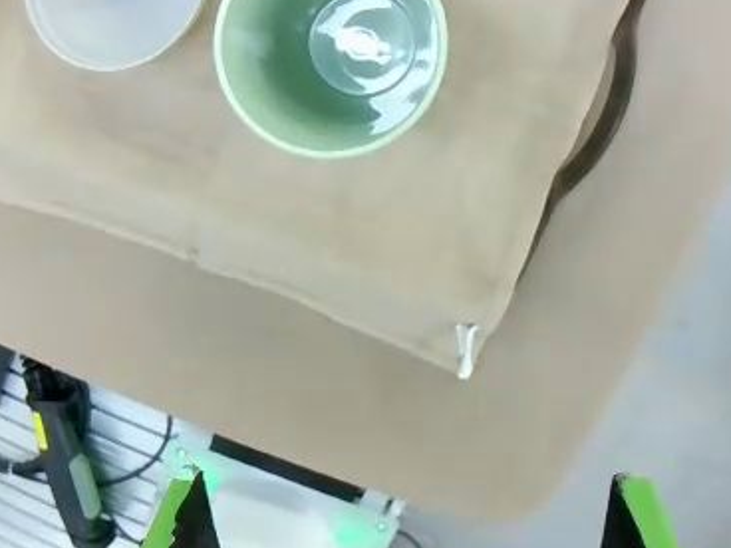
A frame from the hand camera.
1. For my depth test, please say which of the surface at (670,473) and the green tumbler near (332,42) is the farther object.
The surface at (670,473)
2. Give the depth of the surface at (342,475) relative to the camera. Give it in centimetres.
51.4 centimetres
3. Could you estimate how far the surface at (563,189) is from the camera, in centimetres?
43.1 centimetres
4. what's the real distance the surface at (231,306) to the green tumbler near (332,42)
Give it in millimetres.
194 millimetres
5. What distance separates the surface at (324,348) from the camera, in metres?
0.482 metres
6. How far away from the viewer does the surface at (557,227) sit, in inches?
17.4 inches
